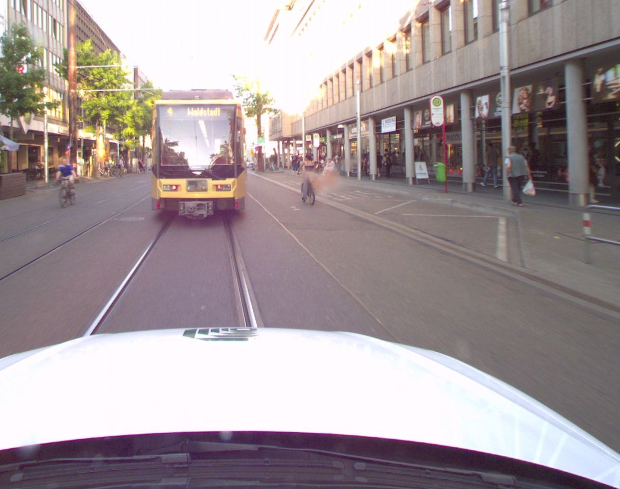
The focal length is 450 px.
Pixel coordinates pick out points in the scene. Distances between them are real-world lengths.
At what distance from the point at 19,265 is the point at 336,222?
7.27m

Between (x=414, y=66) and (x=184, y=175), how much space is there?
48.8ft

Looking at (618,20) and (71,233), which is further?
(618,20)

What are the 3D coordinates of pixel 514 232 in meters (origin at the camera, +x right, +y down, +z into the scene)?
(3.94, -0.35, 10.26)

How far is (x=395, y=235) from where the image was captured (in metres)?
9.81

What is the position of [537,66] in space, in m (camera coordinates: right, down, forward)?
(6.30, -5.10, 13.83)

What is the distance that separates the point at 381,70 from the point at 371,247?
19914 millimetres

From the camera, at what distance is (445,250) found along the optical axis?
8.58 meters

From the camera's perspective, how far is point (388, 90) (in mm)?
23908

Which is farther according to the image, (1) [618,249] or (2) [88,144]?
(2) [88,144]

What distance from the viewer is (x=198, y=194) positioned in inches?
381

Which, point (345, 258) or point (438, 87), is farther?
point (438, 87)

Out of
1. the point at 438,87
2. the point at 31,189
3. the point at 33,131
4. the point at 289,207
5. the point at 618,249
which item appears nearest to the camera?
the point at 618,249

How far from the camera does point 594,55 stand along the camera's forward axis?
1263 cm

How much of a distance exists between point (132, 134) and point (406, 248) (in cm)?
4596

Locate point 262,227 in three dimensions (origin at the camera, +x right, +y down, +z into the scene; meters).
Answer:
(-1.13, -0.40, 10.37)

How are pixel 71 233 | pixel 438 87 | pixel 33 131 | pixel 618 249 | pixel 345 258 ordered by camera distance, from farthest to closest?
pixel 33 131
pixel 438 87
pixel 71 233
pixel 618 249
pixel 345 258

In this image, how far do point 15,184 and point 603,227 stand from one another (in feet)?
63.1

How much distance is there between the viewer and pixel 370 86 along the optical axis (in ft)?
89.4

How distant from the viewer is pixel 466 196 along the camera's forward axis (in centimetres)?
1653

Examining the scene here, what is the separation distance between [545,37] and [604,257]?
26.9 feet

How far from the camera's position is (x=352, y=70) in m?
30.3

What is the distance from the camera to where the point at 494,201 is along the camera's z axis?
579 inches
